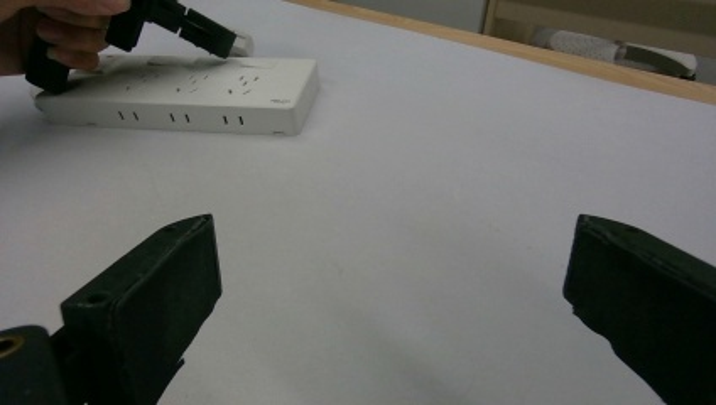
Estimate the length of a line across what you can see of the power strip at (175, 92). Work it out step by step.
Actual size ≈ 19.8 cm
Endpoints: (70, 89), (315, 97)
Size in pixels = sqrt((315 - 70)^2 + (97 - 89)^2) = 245 px
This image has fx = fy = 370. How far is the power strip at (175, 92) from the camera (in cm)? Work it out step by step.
Distance = focal length * actual size / size in pixels = 370 * 19.8 / 245 = 29.9 cm
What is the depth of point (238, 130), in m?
0.283
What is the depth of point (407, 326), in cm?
16.6
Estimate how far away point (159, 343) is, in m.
0.070
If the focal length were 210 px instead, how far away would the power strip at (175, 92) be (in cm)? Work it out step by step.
Distance = focal length * actual size / size in pixels = 210 * 19.8 / 245 = 17.0 cm
